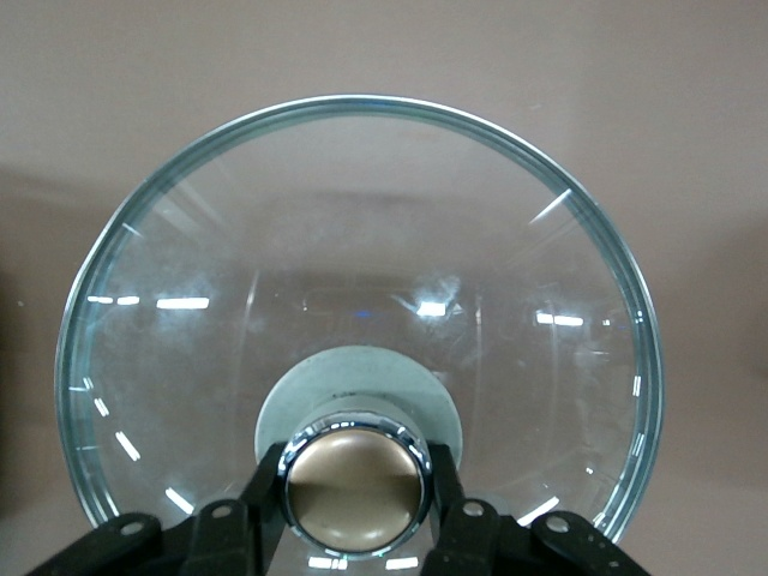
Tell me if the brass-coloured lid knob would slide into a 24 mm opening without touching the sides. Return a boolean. false
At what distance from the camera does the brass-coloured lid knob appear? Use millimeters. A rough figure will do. 129
